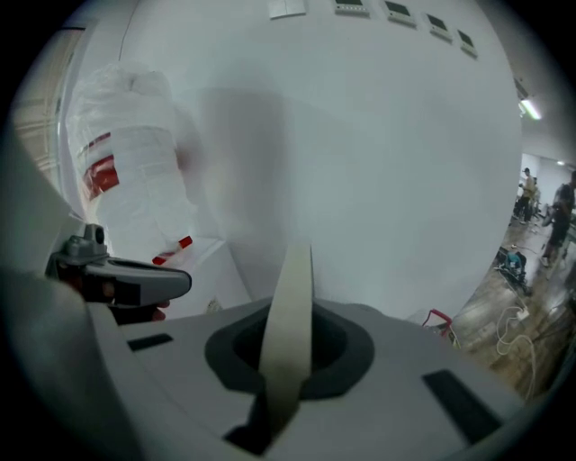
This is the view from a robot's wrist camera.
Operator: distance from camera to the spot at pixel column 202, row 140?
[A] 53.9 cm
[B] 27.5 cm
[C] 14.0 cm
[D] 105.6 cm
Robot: B
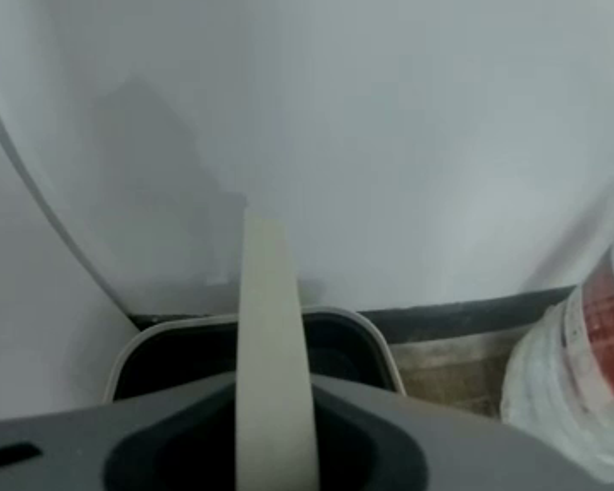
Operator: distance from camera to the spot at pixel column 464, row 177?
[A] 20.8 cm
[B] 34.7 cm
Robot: A
